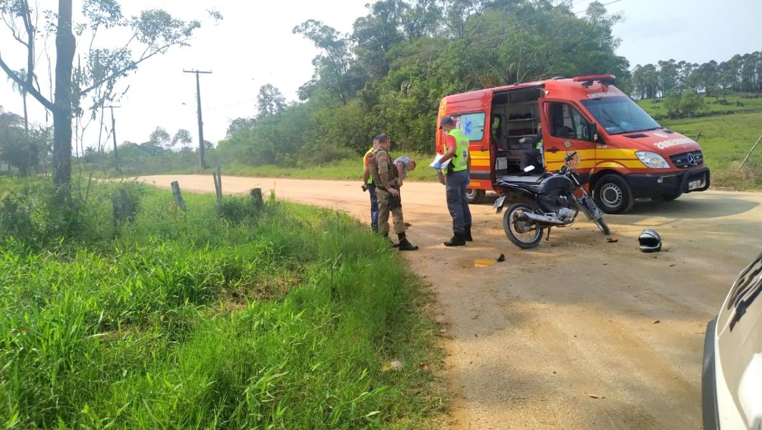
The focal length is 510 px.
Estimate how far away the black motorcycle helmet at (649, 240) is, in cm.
644.1
